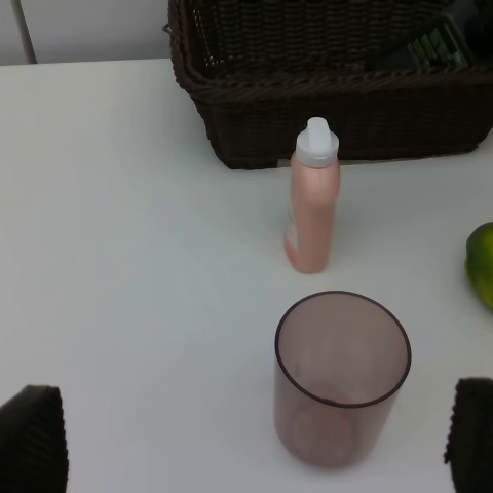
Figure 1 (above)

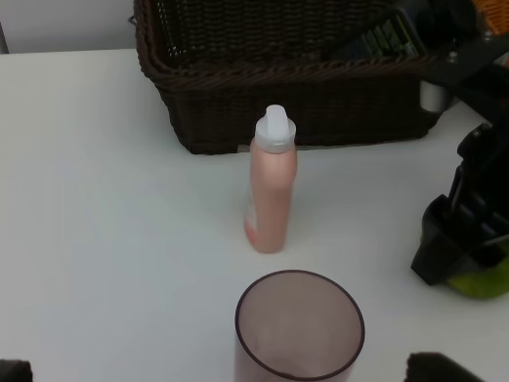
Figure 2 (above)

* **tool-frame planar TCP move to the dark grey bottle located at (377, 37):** 147 millimeters right, 29 millimeters up
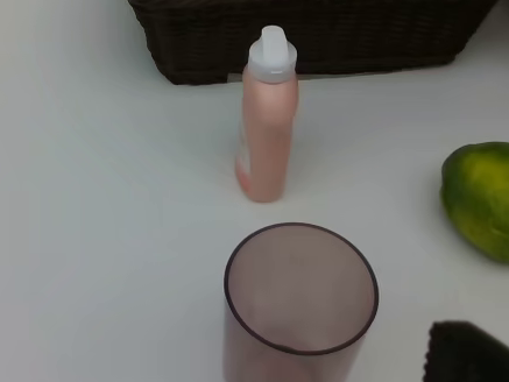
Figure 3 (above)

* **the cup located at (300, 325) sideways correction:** 62 millimeters right
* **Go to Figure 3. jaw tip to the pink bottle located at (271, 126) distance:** 305 millimeters
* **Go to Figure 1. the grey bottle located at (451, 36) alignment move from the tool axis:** 161 millimeters right, 38 millimeters up
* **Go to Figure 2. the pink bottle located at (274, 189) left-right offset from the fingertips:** 50 millimeters right
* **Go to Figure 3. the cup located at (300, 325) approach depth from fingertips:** 223 millimeters
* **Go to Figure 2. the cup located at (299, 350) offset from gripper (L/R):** 62 millimeters right
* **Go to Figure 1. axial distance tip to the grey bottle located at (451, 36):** 404 millimeters
